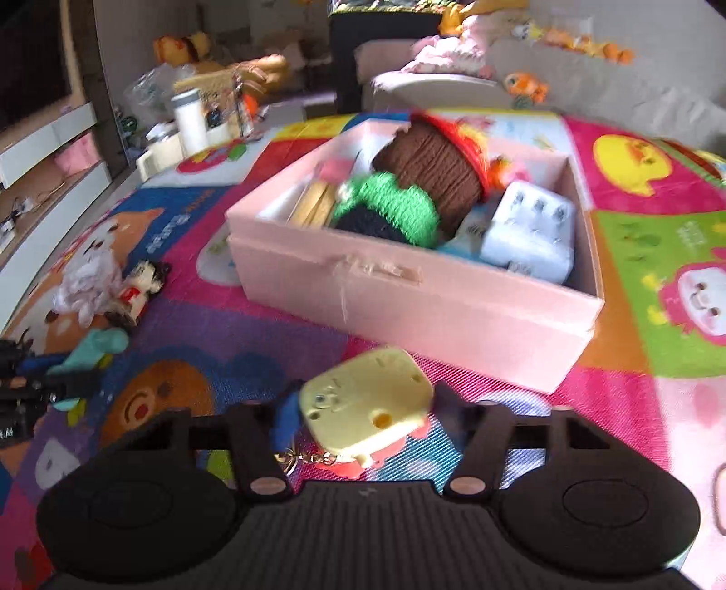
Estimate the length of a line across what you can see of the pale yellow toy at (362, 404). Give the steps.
Real span ≈ 4.7 cm
Edge pixels: (314, 441), (417, 364)
Span in pixels = √((417 − 314)² + (441 − 364)²) = 129 px
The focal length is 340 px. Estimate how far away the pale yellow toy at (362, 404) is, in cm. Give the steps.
Depth = focal length × real span / span in pixels = 340 × 4.7 / 129 = 12.4 cm
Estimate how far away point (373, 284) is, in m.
0.155
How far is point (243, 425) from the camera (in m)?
0.079
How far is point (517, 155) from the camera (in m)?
0.246
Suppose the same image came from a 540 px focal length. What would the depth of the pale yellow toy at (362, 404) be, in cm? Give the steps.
Depth = focal length × real span / span in pixels = 540 × 4.7 / 129 = 19.7 cm
